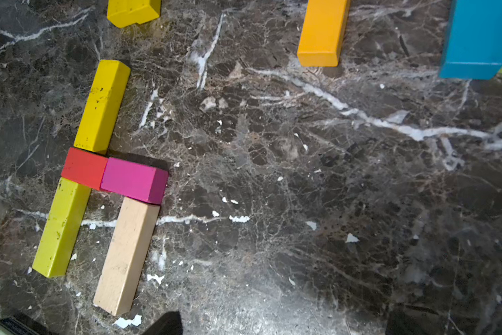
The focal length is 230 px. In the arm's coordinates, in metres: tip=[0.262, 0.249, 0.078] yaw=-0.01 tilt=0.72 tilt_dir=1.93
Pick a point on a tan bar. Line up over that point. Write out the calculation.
Tan bar: pixel (139, 214)
Where the gripper would land: (312, 290)
Error right in the image ≈ -0.146 m
Error up in the image ≈ 0.052 m
Image right, in the arm's axes = (cos(yaw), sin(yaw)) = (cos(-0.01), sin(-0.01)) = (1.000, -0.010)
Image up, in the arm's axes = (-sin(yaw), cos(yaw)) = (0.010, 1.000)
Move = error right * image right + error up * image up = -0.146 * (1.000, -0.010) + 0.052 * (0.010, 1.000) = (-0.145, 0.053) m
New position = tip + move = (0.262, 0.249) + (-0.145, 0.053) = (0.117, 0.302) m
Length of the move = sqrt((-0.145)^2 + 0.053^2) = 0.154 m
Lined up before moving (within 0.02 m)? 0.154 >= 0.02, so no
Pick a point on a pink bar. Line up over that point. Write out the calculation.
Pink bar: pixel (134, 180)
Where the gripper would land: (312, 290)
Error right in the image ≈ -0.154 m
Error up in the image ≈ 0.079 m
Image right, in the arm's axes = (cos(yaw), sin(yaw)) = (cos(-0.01), sin(-0.01)) = (1.000, -0.010)
Image up, in the arm's axes = (-sin(yaw), cos(yaw)) = (0.010, 1.000)
Move = error right * image right + error up * image up = -0.154 * (1.000, -0.010) + 0.079 * (0.010, 1.000) = (-0.153, 0.081) m
New position = tip + move = (0.262, 0.249) + (-0.153, 0.081) = (0.109, 0.330) m
Length of the move = sqrt((-0.153)^2 + 0.081^2) = 0.173 m
Lined up before moving (within 0.02 m)? 0.173 >= 0.02, so no
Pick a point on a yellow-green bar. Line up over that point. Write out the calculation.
Yellow-green bar: pixel (61, 225)
Where the gripper would land: (312, 290)
Error right in the image ≈ -0.243 m
Error up in the image ≈ 0.044 m
Image right, in the arm's axes = (cos(yaw), sin(yaw)) = (cos(-0.01), sin(-0.01)) = (1.000, -0.010)
Image up, in the arm's axes = (-sin(yaw), cos(yaw)) = (0.010, 1.000)
Move = error right * image right + error up * image up = -0.243 * (1.000, -0.010) + 0.044 * (0.010, 1.000) = (-0.243, 0.046) m
New position = tip + move = (0.262, 0.249) + (-0.243, 0.046) = (0.019, 0.295) m
Length of the move = sqrt((-0.243)^2 + 0.046^2) = 0.247 m
Lined up before moving (within 0.02 m)? 0.247 >= 0.02, so no
